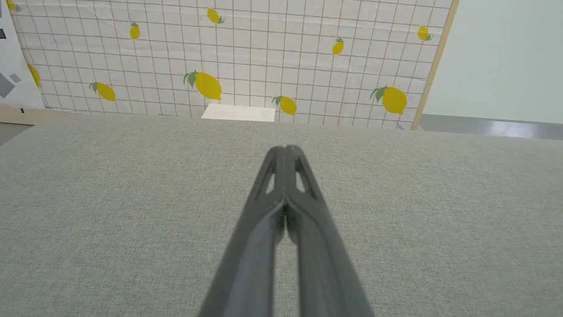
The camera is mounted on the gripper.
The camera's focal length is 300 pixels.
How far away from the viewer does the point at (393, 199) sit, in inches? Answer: 11.7 inches
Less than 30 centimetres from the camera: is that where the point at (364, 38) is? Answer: no
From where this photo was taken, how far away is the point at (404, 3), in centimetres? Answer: 74.6 centimetres
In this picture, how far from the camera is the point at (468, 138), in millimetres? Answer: 437 millimetres
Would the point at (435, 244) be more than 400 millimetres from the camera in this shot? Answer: no
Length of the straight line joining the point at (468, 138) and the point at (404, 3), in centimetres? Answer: 49.2 centimetres
